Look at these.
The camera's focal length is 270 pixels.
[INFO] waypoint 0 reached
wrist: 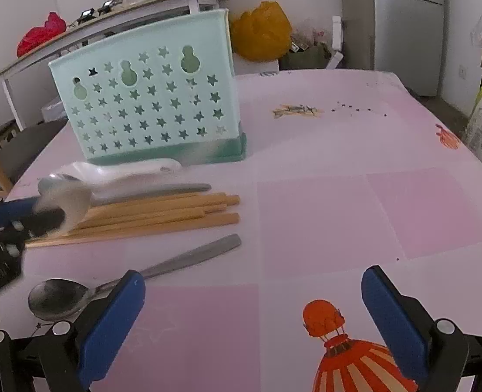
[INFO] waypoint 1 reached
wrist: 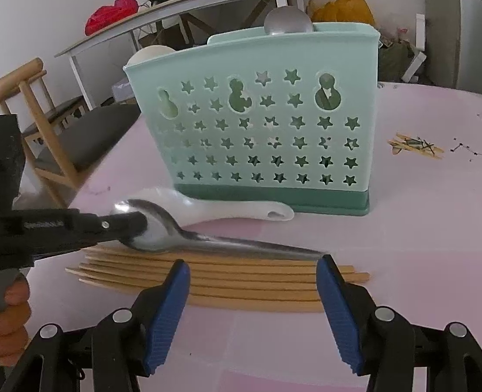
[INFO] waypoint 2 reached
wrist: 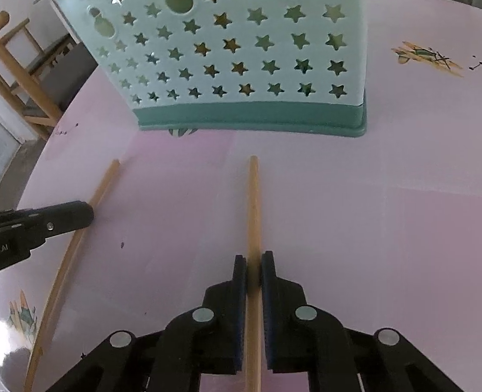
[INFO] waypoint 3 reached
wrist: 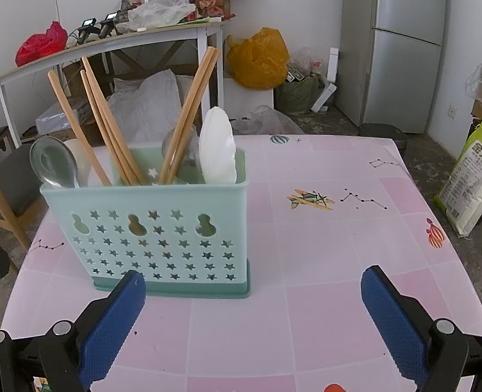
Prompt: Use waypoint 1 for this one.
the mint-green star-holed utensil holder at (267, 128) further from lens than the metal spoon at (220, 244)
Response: No.

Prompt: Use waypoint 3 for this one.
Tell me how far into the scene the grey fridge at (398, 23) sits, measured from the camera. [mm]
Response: 1223 mm.

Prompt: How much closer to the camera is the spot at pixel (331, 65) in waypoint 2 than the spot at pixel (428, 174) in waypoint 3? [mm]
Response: 1205 mm.

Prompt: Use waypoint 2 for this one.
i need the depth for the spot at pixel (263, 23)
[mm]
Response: 112 mm.

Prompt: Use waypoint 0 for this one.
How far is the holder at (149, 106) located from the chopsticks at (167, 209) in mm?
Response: 99 mm.

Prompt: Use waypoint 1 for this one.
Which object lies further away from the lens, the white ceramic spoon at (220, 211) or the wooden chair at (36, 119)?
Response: The wooden chair.

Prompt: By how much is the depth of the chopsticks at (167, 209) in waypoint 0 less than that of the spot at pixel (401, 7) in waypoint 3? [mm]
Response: 939 mm.

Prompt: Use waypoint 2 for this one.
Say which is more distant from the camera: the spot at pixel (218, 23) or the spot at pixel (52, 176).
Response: The spot at pixel (52, 176).

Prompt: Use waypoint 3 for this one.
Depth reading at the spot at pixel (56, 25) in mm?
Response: 825 mm.

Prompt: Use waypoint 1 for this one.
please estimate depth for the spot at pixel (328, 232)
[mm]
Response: 202 mm.

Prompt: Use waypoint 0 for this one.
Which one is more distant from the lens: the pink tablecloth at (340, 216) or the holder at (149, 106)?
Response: The holder.

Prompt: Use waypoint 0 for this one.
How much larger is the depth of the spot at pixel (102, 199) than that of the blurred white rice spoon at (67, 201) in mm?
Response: 70 mm.

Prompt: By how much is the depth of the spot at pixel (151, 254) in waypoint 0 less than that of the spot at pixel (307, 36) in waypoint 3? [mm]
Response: 1624 mm.

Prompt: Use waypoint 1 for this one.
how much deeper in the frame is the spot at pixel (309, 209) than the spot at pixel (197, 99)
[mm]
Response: 36 mm.

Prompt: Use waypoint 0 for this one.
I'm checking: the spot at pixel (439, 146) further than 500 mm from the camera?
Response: No.

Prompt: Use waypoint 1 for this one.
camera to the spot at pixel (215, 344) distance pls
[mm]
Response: 153 mm.

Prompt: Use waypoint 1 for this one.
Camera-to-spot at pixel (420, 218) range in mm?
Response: 187 mm.

